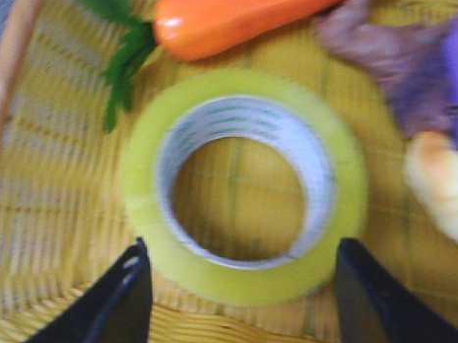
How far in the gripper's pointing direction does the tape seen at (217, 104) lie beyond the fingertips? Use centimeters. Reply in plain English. The along-axis distance from the fingertips to the tape seen at (217, 104) works out to 12.9 centimeters.
